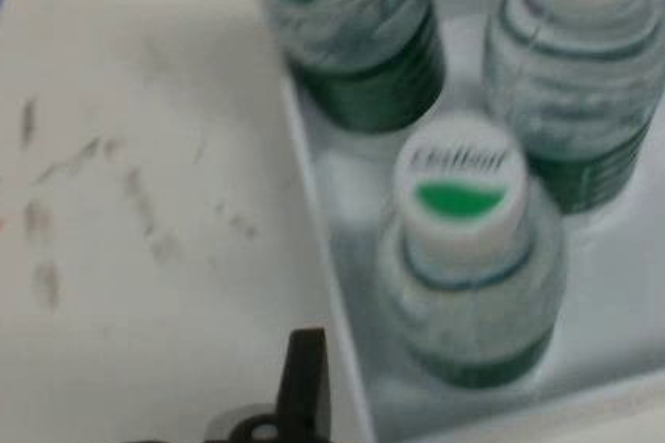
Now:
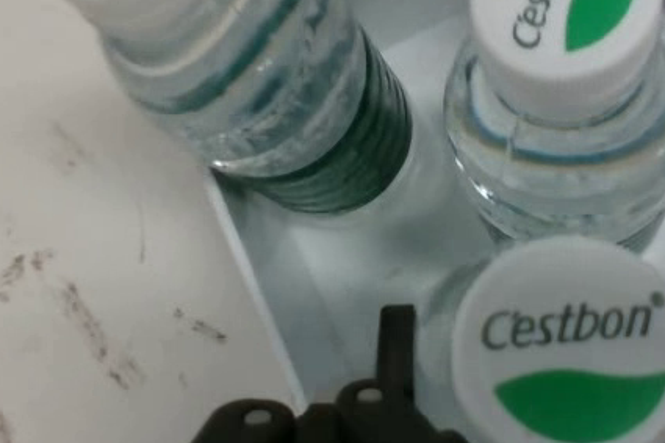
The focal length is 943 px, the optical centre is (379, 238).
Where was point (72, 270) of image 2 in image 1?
[138, 158]
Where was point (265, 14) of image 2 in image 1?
out of view
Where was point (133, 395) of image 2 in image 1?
[169, 267]
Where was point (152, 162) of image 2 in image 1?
[220, 85]
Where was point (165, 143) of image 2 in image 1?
[234, 72]
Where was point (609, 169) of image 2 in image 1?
[600, 73]
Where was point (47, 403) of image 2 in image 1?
[95, 262]
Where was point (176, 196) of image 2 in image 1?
[235, 115]
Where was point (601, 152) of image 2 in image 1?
[597, 55]
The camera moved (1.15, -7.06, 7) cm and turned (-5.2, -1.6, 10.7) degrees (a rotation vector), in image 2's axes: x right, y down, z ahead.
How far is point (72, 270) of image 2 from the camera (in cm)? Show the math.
Same point in image 1: (138, 158)
Lens distortion: small
Without the rotation = (138, 158) rotated by (5.2, 1.6, -10.7) degrees = (145, 116)
Shift in y = 116 − 270 = -154 px
Pixels from centre = 116 − 238 = -122 px
Depth = (focal length × move down − pixels from centre × move ahead) ÷ shift = (943 × (-7.06) − (-122) × 7) ÷ (-154) = (-6657.58 − (-854)) ÷ (-154) = -5803.58 ÷ (-154) = 37.7 cm
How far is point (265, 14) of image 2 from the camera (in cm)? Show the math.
Same point in image 1: out of view, so can't triangulate
Depth by eye ≈ 20.9 cm
